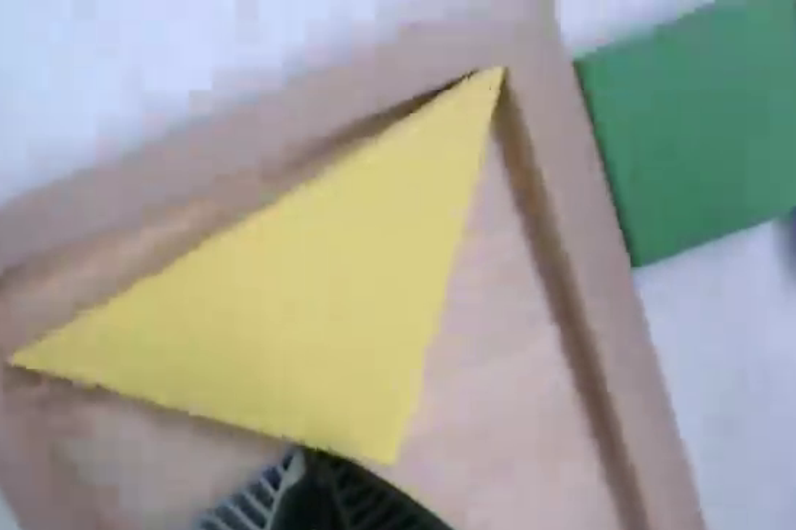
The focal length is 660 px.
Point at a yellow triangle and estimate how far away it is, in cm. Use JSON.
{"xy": [291, 327], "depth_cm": 10.9}
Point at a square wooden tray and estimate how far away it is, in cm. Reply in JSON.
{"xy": [543, 446], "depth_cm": 12.4}
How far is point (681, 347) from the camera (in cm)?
12.2
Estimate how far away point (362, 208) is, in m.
0.105
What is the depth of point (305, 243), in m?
0.105
